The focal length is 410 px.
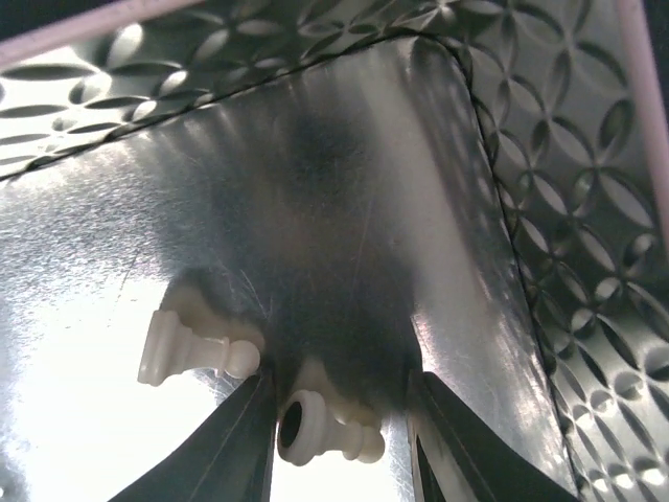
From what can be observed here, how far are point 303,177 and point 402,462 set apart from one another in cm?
7.3

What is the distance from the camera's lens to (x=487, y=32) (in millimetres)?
70

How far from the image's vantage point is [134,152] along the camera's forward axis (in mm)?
85

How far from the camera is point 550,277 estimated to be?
0.08m

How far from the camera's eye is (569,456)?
0.10 metres

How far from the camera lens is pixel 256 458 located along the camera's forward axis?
7.9 cm

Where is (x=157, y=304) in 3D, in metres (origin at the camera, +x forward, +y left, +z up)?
(0.090, 0.038, -0.012)

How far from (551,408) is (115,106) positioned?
0.379ft

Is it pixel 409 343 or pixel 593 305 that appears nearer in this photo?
pixel 593 305

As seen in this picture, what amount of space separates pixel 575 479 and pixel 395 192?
0.290ft

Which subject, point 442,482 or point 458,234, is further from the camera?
point 458,234

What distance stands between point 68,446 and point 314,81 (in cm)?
10.1

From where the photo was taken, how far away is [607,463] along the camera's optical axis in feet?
0.28

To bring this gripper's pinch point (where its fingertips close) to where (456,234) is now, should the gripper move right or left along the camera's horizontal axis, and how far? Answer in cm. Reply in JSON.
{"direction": "right", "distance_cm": 2.6}

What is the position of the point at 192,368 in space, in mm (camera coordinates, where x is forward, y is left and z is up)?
(91, 31, -26)

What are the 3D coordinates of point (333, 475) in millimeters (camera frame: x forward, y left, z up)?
(100, -1, -55)

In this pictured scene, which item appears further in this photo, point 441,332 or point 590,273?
point 441,332

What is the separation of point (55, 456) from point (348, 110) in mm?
105

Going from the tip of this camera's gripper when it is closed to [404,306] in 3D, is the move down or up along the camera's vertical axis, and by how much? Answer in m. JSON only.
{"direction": "up", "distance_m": 0.021}

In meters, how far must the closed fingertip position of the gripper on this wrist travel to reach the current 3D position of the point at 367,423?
0.01

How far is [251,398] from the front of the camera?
0.250ft

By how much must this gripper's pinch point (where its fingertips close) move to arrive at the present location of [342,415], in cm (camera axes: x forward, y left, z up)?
(0.1, 0.0, -0.5)

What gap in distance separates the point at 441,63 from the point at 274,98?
3.6 centimetres

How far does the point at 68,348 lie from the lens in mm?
91

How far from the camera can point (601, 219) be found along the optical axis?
60mm
